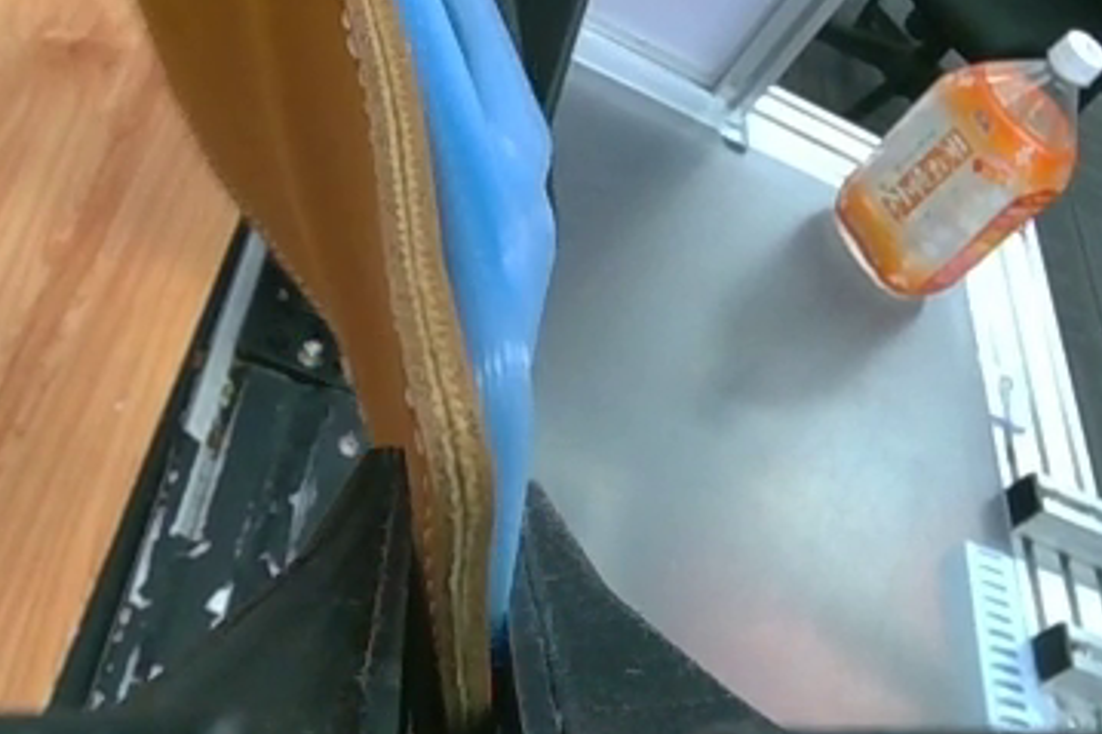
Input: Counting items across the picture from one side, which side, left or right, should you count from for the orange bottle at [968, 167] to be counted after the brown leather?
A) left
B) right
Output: A
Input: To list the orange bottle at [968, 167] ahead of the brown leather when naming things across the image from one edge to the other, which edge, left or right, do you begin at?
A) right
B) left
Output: A
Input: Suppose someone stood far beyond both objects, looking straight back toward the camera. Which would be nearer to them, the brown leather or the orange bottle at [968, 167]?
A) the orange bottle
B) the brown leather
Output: A
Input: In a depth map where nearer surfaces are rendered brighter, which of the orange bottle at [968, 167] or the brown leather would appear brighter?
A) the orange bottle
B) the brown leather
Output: B
